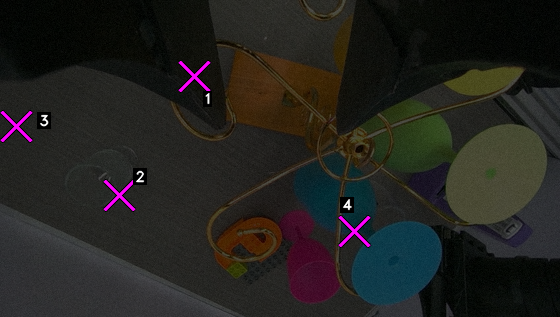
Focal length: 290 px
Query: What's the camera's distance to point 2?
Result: 531 millimeters
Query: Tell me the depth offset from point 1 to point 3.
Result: 378 millimeters
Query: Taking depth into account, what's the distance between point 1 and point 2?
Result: 524 millimeters
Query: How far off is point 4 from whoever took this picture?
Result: 283 millimeters
